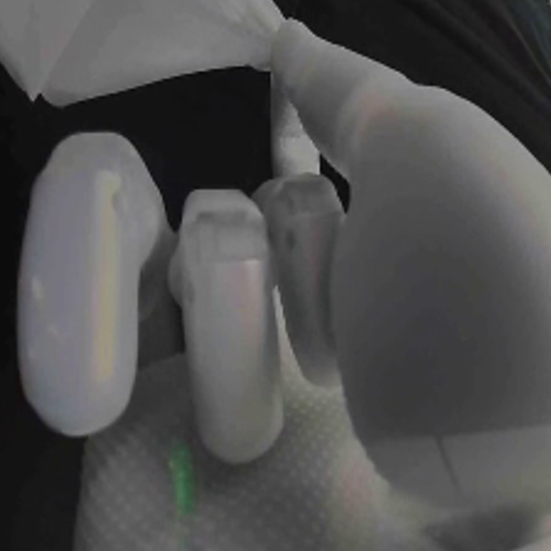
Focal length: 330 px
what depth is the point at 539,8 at Its depth is about 1021mm.
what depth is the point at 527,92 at Its depth is about 853mm.
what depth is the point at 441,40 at Its depth is about 739mm.
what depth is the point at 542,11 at Its depth is about 1023mm.
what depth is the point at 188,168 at Its depth is about 531mm.
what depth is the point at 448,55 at Its depth is about 742mm.
